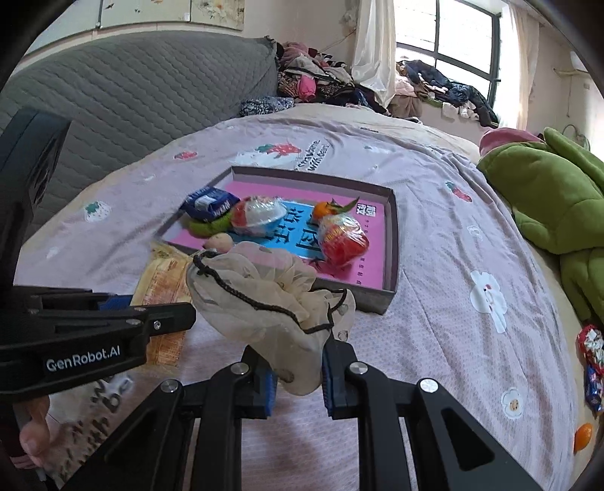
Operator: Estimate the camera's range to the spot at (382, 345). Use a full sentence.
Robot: The depth of the spot at (382, 345) is 195 mm.
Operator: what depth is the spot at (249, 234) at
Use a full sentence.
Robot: The spot at (249, 234) sits 290 mm from the camera.
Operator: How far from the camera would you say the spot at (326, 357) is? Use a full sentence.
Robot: From the viewpoint of this photo, the spot at (326, 357) is 83 mm away.
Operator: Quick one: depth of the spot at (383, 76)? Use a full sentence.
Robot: From where the picture was taken, the spot at (383, 76) is about 1580 mm away.
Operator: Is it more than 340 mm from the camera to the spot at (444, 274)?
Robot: no
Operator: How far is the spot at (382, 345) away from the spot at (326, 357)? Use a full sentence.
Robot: In the real scene, the spot at (382, 345) and the spot at (326, 357) are separated by 136 mm, point to point.
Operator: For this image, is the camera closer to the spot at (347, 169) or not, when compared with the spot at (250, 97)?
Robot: yes
